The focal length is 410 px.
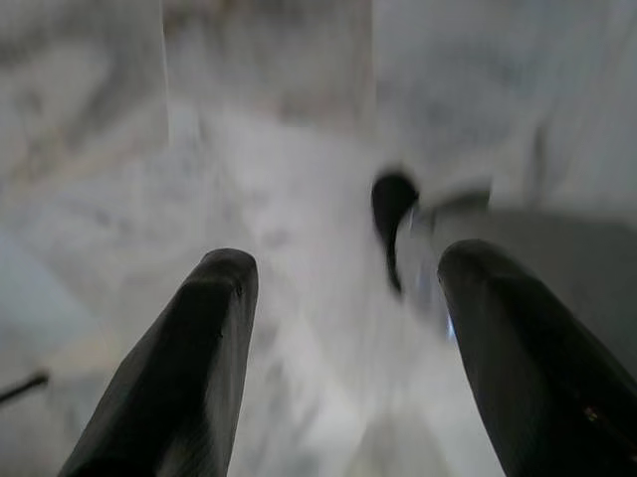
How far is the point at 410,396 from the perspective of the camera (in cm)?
64.7

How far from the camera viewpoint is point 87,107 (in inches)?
23.73

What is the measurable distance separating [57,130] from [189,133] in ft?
0.689

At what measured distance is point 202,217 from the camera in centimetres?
61.9

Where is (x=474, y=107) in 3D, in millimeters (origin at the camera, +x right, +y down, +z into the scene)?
(213, -190, 568)

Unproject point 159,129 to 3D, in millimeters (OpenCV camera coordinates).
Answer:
(-247, -168, 601)

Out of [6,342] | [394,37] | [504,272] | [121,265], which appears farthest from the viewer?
[6,342]

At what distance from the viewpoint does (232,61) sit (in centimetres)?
57.8

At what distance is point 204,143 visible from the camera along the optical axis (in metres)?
0.600

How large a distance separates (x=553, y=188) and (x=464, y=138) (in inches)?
5.84

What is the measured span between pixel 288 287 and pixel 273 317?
0.056 meters

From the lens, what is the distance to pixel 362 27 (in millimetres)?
560

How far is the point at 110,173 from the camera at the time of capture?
2.034ft

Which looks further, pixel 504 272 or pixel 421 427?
pixel 421 427

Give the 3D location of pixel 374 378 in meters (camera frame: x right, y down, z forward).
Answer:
(0.081, 0.220, 0.646)

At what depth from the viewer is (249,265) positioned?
0.096 meters

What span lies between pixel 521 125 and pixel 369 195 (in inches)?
9.24

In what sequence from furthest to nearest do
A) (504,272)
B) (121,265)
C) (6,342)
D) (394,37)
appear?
(6,342) → (121,265) → (394,37) → (504,272)

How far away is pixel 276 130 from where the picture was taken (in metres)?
0.589

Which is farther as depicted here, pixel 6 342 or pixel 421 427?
pixel 6 342

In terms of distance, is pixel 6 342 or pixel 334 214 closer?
pixel 334 214

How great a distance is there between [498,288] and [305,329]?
22.93 inches

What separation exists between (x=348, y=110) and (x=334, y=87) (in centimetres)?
3.8
